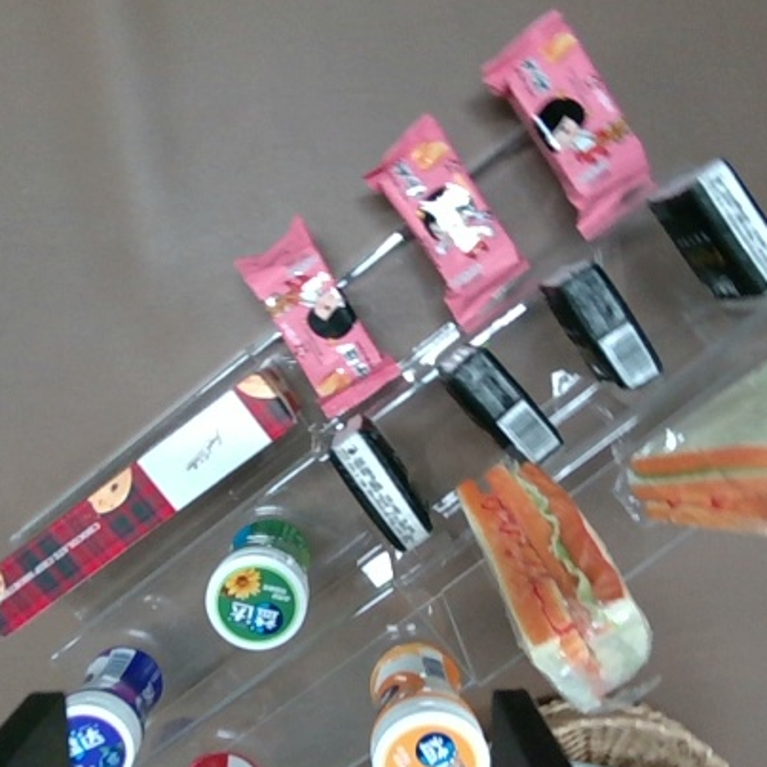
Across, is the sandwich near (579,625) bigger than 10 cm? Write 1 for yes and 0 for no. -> 0
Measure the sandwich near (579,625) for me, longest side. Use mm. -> 124 mm
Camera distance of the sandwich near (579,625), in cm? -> 30.8 cm
